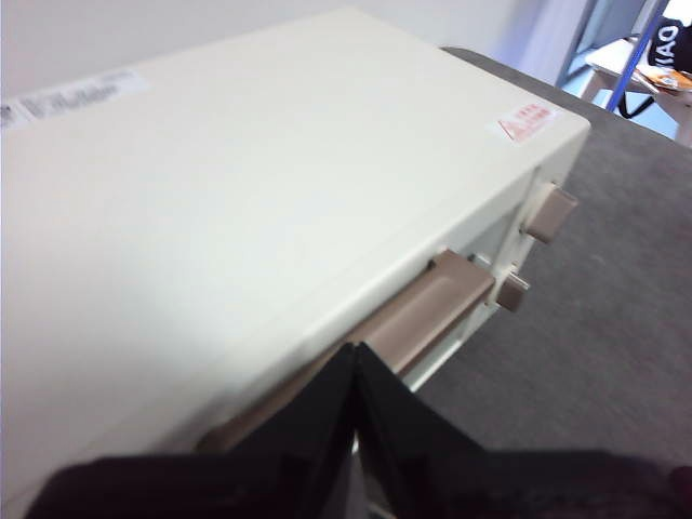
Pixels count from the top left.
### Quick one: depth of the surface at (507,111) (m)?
0.288 meters

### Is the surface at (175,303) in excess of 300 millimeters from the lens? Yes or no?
no

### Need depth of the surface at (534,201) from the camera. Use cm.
29.9 centimeters

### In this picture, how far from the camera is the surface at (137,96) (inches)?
10.2 inches

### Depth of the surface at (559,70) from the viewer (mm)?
1440 millimeters

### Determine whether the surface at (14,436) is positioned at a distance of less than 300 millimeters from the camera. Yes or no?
yes

